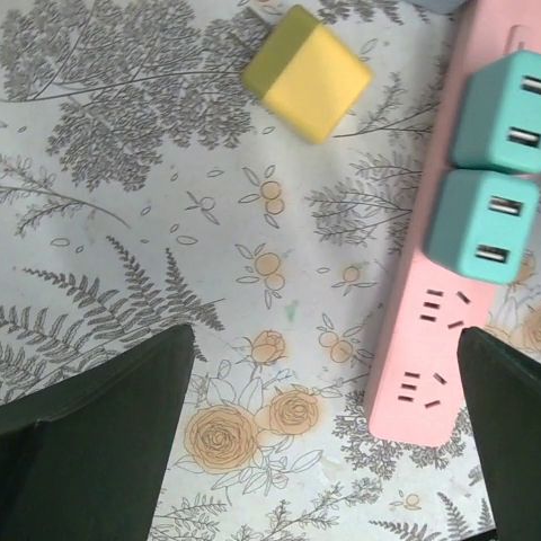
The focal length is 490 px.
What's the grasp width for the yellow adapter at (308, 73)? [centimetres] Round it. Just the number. 4
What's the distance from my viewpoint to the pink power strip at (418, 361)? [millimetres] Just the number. 235
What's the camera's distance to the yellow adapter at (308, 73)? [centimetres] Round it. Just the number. 20
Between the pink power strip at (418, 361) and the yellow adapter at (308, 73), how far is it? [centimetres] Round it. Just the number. 14
